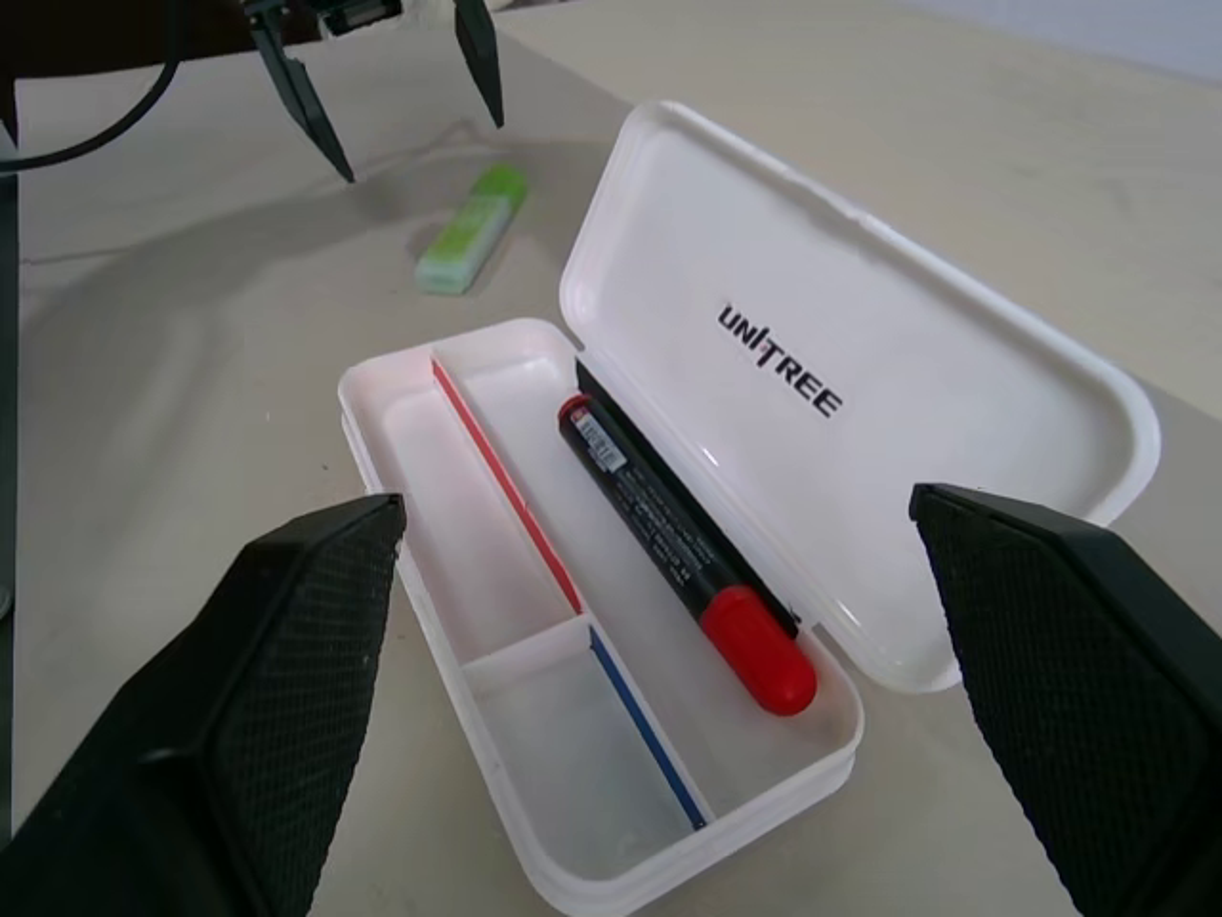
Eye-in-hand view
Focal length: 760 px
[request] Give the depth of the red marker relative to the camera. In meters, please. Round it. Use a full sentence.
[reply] The range from the camera to the red marker is 0.22 metres.
